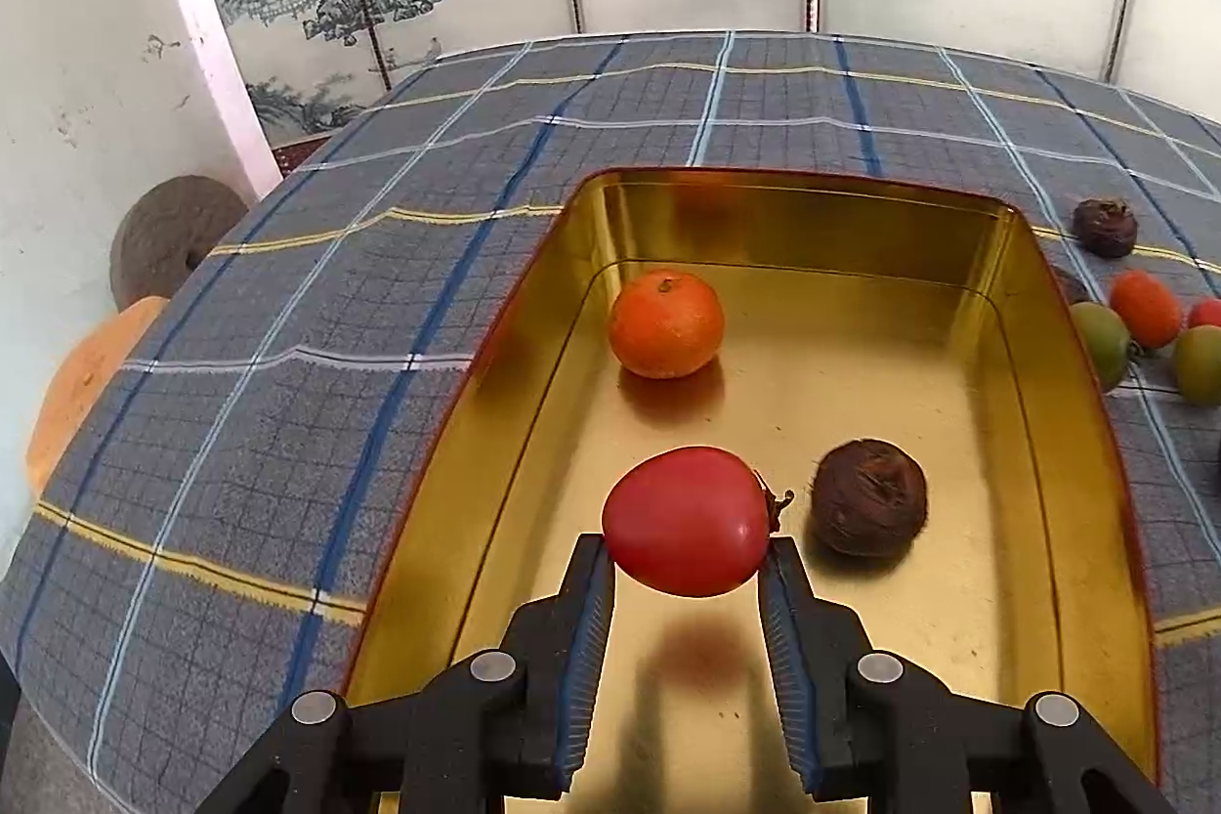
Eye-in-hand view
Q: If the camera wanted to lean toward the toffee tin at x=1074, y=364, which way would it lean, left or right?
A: right
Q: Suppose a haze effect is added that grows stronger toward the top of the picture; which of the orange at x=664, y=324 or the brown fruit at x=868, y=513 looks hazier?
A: the orange
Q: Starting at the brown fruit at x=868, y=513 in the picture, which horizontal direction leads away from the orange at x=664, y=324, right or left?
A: right
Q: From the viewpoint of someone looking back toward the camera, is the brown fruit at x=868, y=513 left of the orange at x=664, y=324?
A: yes
